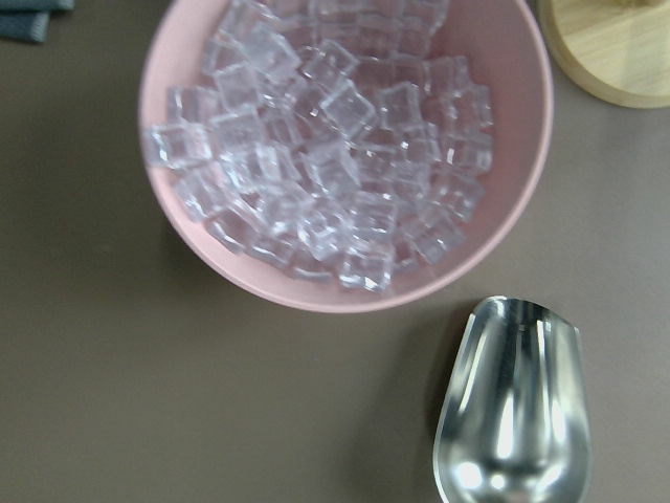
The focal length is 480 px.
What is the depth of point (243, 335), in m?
0.340
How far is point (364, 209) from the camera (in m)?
0.310
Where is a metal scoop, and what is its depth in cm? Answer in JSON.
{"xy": [513, 439], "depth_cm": 31.8}
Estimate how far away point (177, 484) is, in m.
0.343
